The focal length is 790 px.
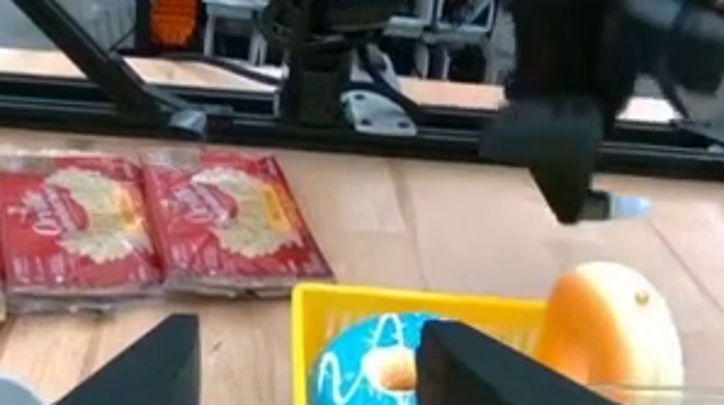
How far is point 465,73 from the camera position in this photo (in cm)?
231.1

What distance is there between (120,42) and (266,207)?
7.477 ft

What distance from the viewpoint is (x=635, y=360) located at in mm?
302

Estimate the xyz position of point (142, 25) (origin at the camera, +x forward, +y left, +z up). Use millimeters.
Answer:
(2495, 722, 583)

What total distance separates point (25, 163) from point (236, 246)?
16.7 centimetres

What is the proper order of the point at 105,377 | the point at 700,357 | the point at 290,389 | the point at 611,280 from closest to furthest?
the point at 105,377 → the point at 611,280 → the point at 290,389 → the point at 700,357

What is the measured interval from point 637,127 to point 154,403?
69.5cm

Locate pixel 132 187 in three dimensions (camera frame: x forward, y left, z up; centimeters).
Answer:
(51.6, 15.6, 1.0)

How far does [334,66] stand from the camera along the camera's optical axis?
60.9cm

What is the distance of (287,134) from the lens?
62.3 cm

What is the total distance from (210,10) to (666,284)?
1.81 meters

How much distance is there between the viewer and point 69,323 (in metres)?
0.40

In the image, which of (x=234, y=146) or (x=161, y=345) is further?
(x=234, y=146)

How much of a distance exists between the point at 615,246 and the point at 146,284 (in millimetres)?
321

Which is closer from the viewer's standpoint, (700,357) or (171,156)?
(700,357)

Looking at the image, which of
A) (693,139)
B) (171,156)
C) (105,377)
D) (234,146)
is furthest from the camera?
(693,139)

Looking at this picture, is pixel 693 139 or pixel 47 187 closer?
pixel 47 187

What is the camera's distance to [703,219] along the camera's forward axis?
622mm

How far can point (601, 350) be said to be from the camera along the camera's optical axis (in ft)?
1.03

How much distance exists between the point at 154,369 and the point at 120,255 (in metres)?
0.38

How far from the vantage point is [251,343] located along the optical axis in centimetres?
41.6

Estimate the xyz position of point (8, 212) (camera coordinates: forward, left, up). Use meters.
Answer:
(0.454, 0.217, -0.006)

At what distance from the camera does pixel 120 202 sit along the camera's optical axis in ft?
1.62
